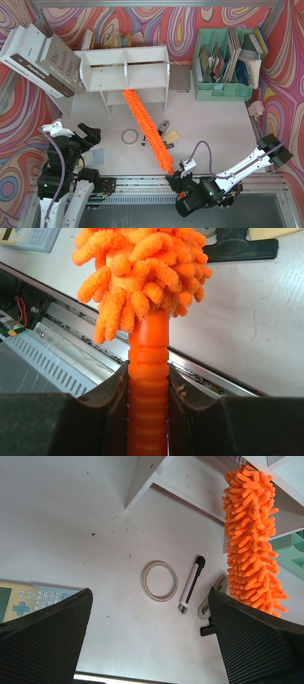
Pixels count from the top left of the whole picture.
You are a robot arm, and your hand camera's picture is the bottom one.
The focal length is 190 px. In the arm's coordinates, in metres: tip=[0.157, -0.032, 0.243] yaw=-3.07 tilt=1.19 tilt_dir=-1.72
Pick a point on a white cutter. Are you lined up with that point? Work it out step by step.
White cutter: pixel (192, 584)
Where the gripper would land if it went straight down: (90, 606)
Error right in the image ≈ 0.238 m
Error up in the image ≈ 0.061 m
Image right, in the arm's axes = (cos(yaw), sin(yaw)) = (cos(-3.07), sin(-3.07)) = (-0.997, -0.072)
Image up, in the arm's axes = (-sin(yaw), cos(yaw)) = (0.072, -0.997)
Move = error right · image right + error up · image up = 0.238 · (-0.997, -0.072) + 0.061 · (0.072, -0.997) = (-0.233, -0.078) m
New position = tip + move = (0.157, -0.032) + (-0.233, -0.078) = (-0.076, -0.110) m
Length of the move = √((-0.233)² + (-0.078)²) = 0.246 m
Lined up (within 0.02 m)? 0.246 ≥ 0.02, so no
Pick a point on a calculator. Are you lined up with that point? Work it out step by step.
Calculator: pixel (28, 598)
Where the gripper would land if it went straight down: (90, 606)
Error right in the image ≈ -0.100 m
Error up in the image ≈ 0.009 m
Image right, in the arm's axes = (cos(yaw), sin(yaw)) = (cos(-3.07), sin(-3.07)) = (-0.997, -0.072)
Image up, in the arm's axes = (-sin(yaw), cos(yaw)) = (0.072, -0.997)
Move = error right · image right + error up · image up = -0.100 · (-0.997, -0.072) + 0.009 · (0.072, -0.997) = (0.100, -0.002) m
New position = tip + move = (0.157, -0.032) + (0.100, -0.002) = (0.257, -0.034) m
Length of the move = √(0.100² + (-0.002)²) = 0.100 m
Lined up (within 0.02 m)? 0.100 ≥ 0.02, so no
